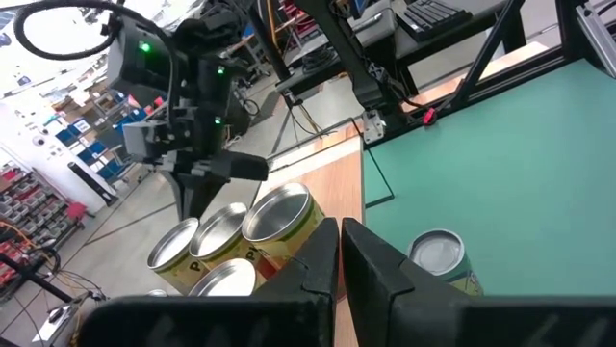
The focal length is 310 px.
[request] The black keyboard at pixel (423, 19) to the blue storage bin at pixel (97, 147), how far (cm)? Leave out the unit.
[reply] 576.7
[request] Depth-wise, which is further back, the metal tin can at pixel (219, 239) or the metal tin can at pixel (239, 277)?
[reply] metal tin can at pixel (219, 239)
